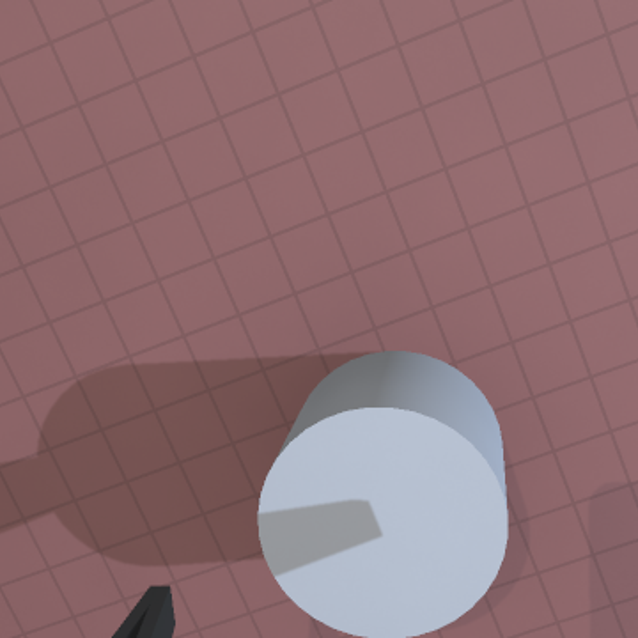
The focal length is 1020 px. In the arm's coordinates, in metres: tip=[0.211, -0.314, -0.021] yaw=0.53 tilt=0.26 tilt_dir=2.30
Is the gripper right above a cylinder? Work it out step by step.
Cylinder: pixel (389, 498)
Going straight down, the gripper lands at: (461, 491)
Offset right in the picture ≈ -0.015 m
Offset up in the picture ≈ -0.002 m
Picture right, in the arm's axes = (cos(yaw), sin(yaw)) = (cos(0.53), sin(0.53)) = (0.863, 0.506)
Picture up, in the arm's axes = (-sin(yaw), cos(yaw)) = (-0.506, 0.863)
Move = offset right * picture right + offset up * picture up = -0.015 * (0.863, 0.506) + (-0.002) * (-0.506, 0.863) = (-0.012, -0.009) m
Goal = tip + move = (0.211, -0.314) + (-0.012, -0.009) = (0.199, -0.323) m
Length of the move = sqrt((-0.012)^2 + (-0.009)^2) = 0.015 m
Lined up (within 0.02 m)? 0.015 < 0.02, so yes
